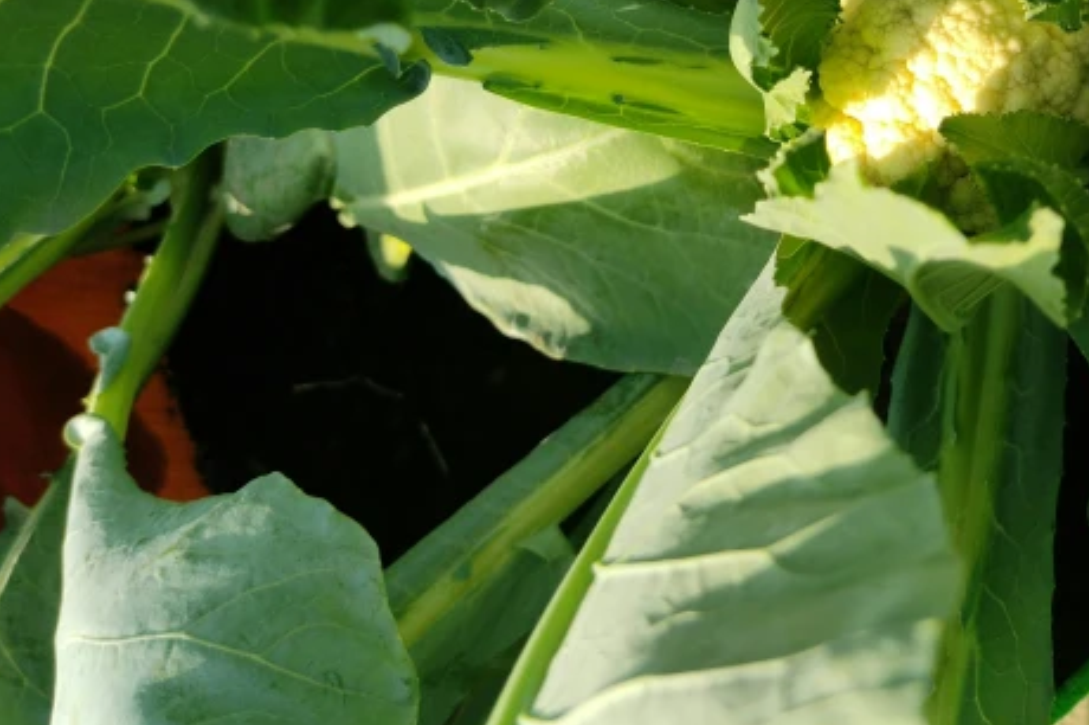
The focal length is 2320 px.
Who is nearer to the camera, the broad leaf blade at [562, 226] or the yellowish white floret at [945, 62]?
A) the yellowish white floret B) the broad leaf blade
A)

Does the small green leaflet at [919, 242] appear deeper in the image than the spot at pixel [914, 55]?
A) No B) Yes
A)

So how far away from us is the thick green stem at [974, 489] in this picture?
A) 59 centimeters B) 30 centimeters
A)

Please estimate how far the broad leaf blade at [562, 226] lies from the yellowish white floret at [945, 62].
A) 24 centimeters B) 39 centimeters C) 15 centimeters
C)

